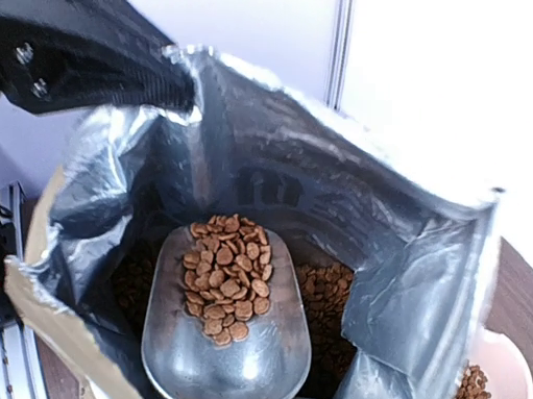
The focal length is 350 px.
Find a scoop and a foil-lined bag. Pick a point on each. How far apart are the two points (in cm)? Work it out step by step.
Scoop: at (229, 390), depth ≈ 12.6 cm
Foil-lined bag: at (260, 151), depth ≈ 13.4 cm
Gap in the image plane ≈ 9.2 cm
Depth gap = 13.4 - 12.6 = 0.8 cm
Total distance = √(gap in the image plane² + depth gap²) = √(9.2² + 0.8²) = 9.2 cm
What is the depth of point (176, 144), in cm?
13.4
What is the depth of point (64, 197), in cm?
11.1
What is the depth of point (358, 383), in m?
0.122
